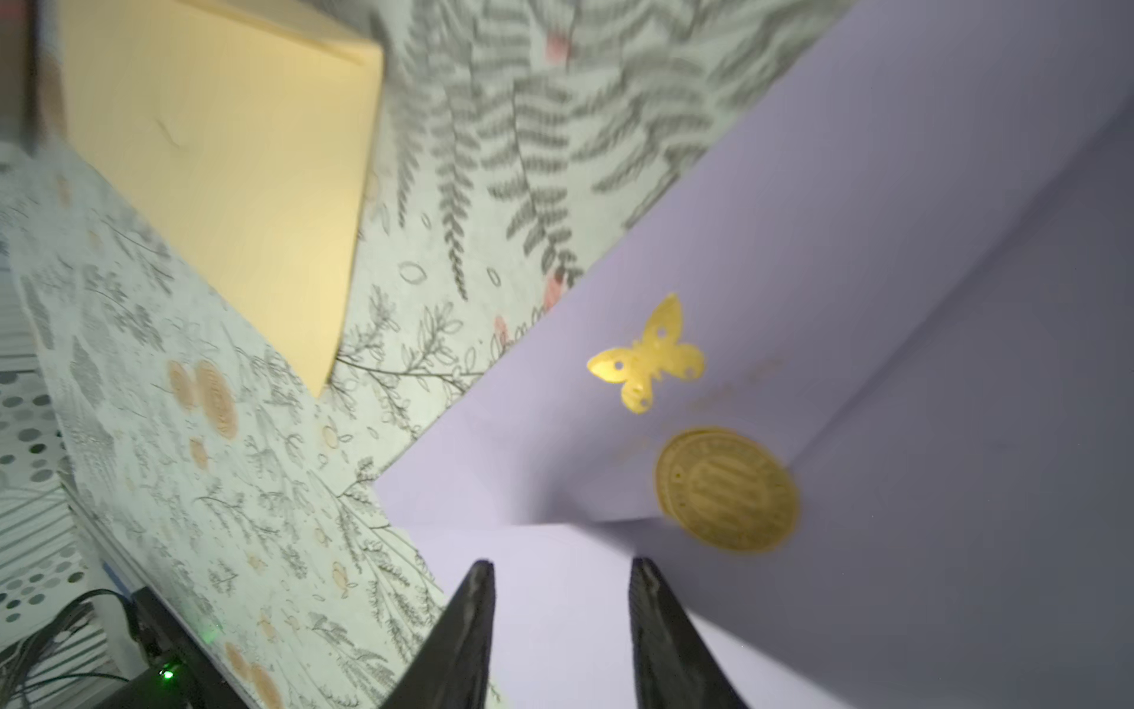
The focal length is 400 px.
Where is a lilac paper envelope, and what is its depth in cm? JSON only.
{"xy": [828, 223], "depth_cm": 6.5}
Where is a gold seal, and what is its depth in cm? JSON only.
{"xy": [726, 488], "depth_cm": 8.4}
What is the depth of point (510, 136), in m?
0.090
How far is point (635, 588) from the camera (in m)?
0.089
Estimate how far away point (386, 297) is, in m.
0.122
